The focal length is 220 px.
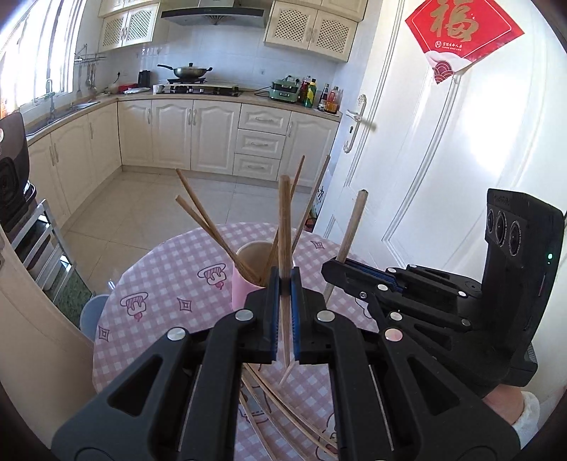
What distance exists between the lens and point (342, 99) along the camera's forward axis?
1.63 m

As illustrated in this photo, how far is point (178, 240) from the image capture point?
0.40m

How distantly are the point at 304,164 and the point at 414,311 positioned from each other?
186.2 cm

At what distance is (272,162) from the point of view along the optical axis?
6.125 feet

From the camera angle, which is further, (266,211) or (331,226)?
(266,211)

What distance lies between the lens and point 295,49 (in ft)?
5.04

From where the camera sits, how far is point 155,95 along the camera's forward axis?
138.1cm

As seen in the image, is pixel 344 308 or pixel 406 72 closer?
pixel 344 308

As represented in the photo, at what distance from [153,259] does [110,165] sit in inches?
74.44

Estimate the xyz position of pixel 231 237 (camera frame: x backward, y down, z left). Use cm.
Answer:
(-43.9, 3.8, 11.0)

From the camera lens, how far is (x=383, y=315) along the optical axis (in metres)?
0.10

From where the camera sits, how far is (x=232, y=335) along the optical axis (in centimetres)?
6.6

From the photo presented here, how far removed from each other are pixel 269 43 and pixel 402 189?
1.76 meters

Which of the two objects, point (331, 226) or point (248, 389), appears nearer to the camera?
point (248, 389)

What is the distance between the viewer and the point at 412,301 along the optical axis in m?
0.11

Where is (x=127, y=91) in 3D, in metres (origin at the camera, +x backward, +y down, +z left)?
(-1.415, -1.215, 1.519)

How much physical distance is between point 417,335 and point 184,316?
1.016ft
